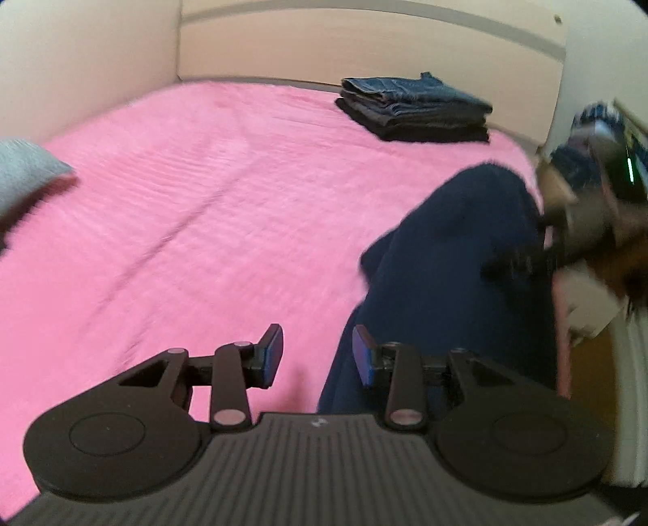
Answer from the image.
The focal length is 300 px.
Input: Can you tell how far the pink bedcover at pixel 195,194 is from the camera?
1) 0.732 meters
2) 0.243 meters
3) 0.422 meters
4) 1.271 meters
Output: 3
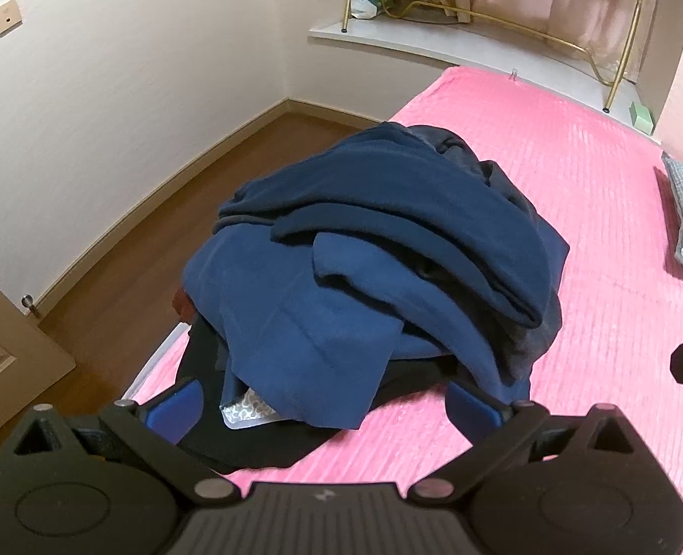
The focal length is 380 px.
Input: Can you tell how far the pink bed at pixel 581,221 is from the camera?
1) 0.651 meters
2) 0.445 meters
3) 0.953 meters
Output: 1
